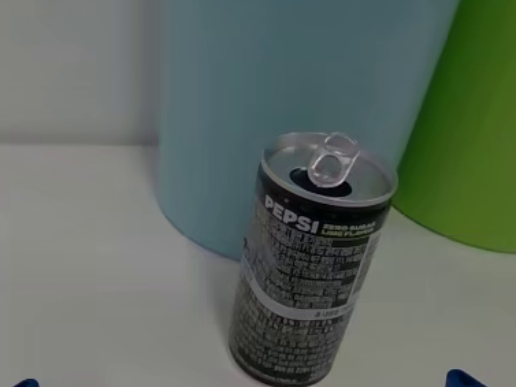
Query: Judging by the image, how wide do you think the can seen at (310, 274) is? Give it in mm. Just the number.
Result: 51
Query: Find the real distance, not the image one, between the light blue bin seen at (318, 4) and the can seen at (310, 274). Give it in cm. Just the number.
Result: 11.7
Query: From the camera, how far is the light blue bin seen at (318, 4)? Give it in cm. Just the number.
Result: 22.9
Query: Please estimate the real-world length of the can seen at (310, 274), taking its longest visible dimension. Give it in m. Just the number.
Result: 0.113
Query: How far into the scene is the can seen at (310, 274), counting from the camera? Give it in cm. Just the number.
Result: 20.1
